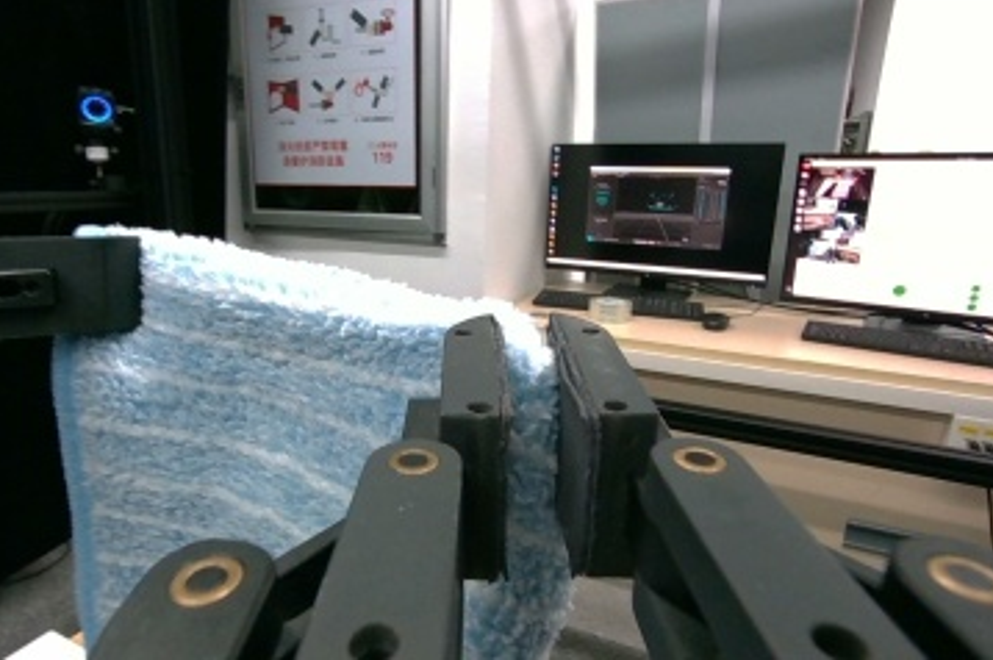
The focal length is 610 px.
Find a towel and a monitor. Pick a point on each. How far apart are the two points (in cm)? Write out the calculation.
Towel: pixel (228, 409), depth ≈ 15.7 cm
Monitor: pixel (661, 206), depth ≈ 162.8 cm
Offset in the image plane ≈ 67.5 cm
Depth offset = 162.8 − 15.7 = 147.1 cm
Total distance = √(offset in the image plane² + depth offset²) = √(67.5² + 147.1²) = 161.8 cm
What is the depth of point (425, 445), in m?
0.07
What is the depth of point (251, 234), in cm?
171.7
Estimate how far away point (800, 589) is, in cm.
4.9
